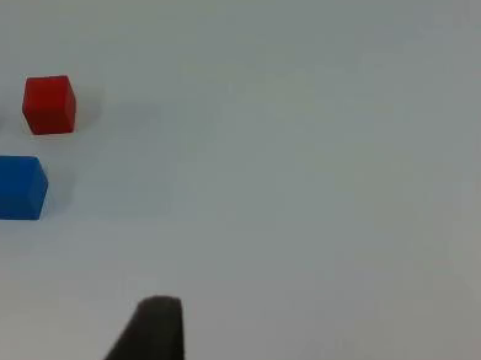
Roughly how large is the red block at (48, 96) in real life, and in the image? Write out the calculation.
Actual span ≈ 3.8 cm
Edge pixels: (47, 77), (50, 132)
Span in pixels = sqrt((50 - 47)^2 + (132 - 77)^2) = 55 px
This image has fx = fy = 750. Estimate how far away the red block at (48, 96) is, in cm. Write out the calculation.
Depth = focal length * actual span / span in pixels = 750 * 3.8 / 55 = 51.8 cm
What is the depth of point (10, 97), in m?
0.550
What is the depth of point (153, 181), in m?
0.492
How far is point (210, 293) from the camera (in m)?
0.436
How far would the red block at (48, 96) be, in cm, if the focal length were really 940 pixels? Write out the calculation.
Depth = focal length * actual span / span in pixels = 940 * 3.8 / 55 = 64.9 cm
